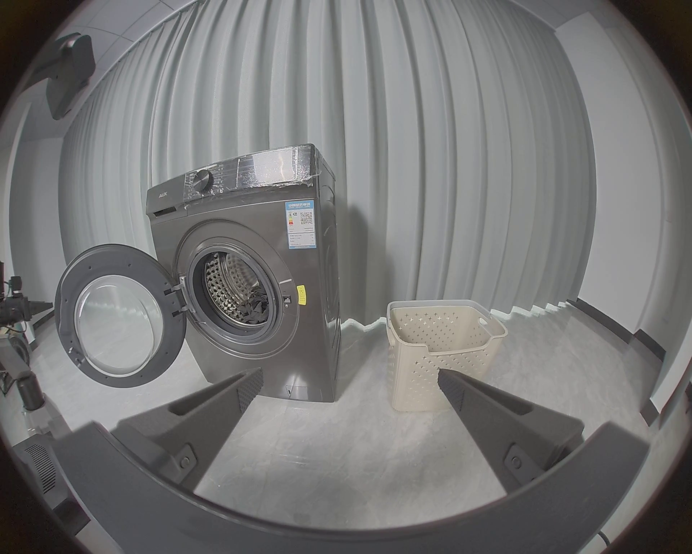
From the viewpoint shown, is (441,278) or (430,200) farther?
(441,278)

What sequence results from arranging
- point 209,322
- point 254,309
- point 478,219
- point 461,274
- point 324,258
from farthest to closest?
point 461,274, point 478,219, point 254,309, point 209,322, point 324,258

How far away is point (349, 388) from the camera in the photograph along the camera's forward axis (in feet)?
2.372

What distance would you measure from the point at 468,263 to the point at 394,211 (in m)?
0.539

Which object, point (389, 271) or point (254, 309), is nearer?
point (254, 309)

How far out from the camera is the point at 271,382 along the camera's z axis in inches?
24.13

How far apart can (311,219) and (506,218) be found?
3.729 ft

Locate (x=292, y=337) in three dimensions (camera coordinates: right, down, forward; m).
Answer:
(-0.157, 0.179, 0.530)

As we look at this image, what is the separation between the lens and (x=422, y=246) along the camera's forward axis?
0.978 m

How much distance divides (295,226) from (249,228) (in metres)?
0.120

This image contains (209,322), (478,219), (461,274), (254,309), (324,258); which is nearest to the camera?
(324,258)

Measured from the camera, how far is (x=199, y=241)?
17.73 inches

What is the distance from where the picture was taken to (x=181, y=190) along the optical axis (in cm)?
39.0

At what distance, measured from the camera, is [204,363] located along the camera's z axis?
0.622 metres

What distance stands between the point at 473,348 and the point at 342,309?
76.3cm

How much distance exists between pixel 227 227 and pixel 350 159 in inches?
27.77

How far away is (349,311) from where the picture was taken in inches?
44.67

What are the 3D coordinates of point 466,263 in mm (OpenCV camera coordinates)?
(706, -78, 987)

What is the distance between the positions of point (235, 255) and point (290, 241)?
6.55 inches

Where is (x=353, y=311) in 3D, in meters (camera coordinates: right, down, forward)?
(0.045, 0.212, 1.131)

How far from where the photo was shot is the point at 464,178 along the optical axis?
2.719 ft

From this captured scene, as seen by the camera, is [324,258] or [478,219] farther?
[478,219]

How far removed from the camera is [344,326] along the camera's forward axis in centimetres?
114.2
